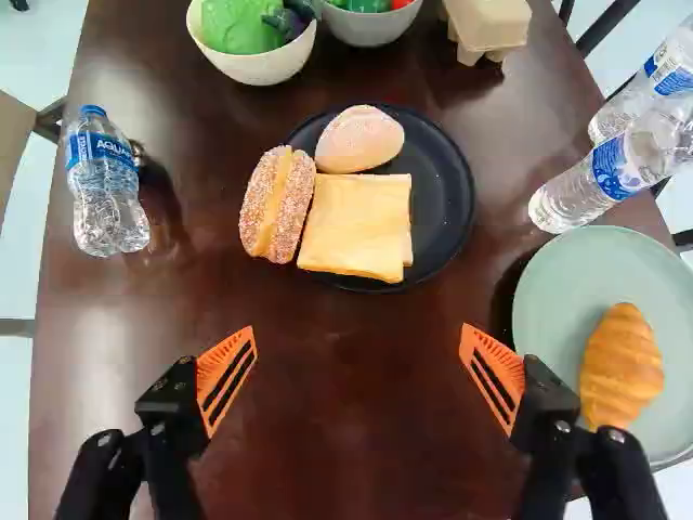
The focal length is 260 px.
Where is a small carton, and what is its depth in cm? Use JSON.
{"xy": [487, 25], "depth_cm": 32.5}
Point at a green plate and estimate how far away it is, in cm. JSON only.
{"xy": [552, 310], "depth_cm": 28.9}
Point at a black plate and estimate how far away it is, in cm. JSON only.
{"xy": [442, 216], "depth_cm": 31.8}
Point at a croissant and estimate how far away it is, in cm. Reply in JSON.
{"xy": [619, 366], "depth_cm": 24.5}
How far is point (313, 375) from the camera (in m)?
0.274
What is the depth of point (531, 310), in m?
0.285
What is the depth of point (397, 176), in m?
0.310
